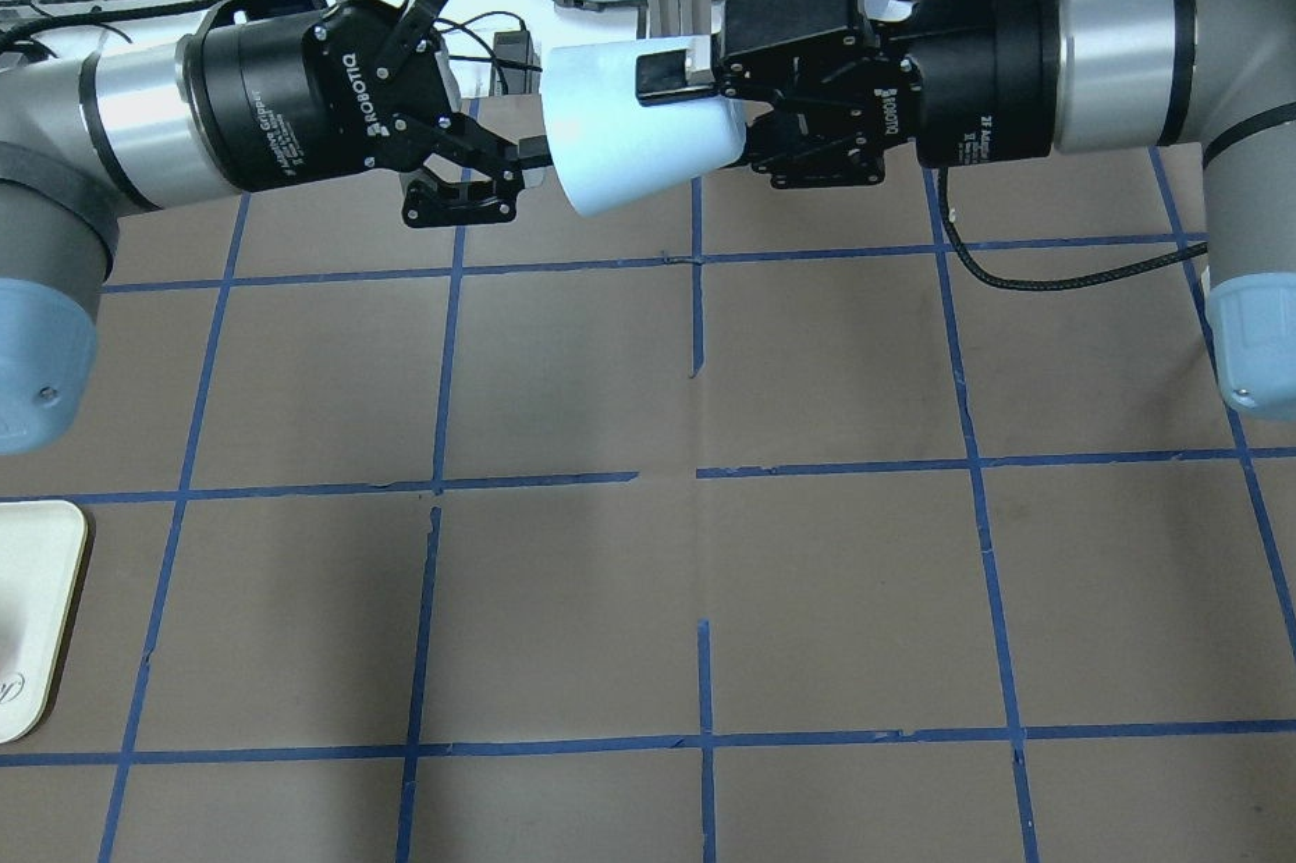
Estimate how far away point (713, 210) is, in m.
1.002
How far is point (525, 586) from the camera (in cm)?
85.3
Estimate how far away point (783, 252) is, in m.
0.985
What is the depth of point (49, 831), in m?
0.786
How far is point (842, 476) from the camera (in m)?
0.876
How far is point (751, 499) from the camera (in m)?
0.871
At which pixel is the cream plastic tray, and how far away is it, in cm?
(9, 568), 87.8 cm
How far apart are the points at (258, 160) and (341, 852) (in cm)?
54.5
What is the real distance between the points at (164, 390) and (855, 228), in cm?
70.4
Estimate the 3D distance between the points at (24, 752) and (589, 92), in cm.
73.5
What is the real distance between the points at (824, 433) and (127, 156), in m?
0.605
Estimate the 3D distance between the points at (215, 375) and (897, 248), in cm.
68.9
